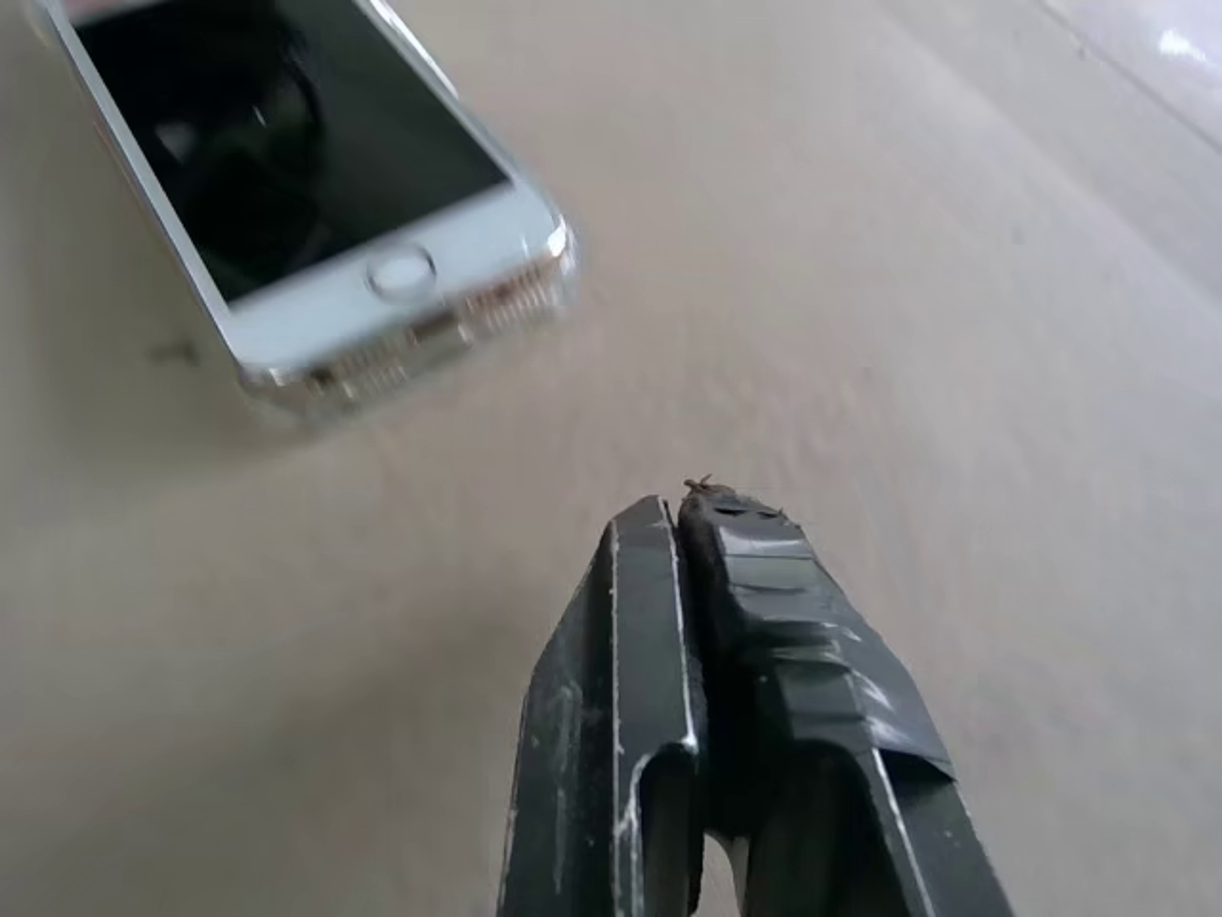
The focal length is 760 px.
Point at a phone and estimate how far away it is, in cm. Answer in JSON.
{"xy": [358, 237], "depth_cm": 12.2}
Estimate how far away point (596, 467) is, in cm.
12.2
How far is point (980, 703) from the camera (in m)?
0.108
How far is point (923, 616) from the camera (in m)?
0.113
